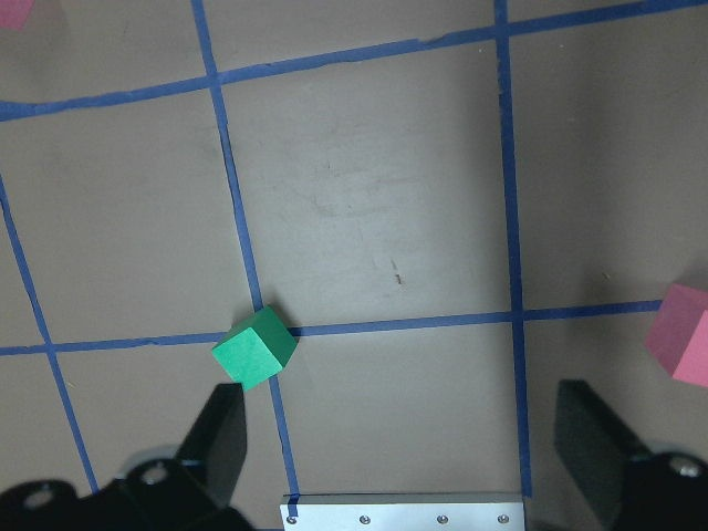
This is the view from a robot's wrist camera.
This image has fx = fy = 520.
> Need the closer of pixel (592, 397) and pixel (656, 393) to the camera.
pixel (592, 397)
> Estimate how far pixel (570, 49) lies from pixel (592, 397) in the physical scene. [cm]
34.5
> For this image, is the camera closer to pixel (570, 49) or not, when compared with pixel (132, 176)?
Yes
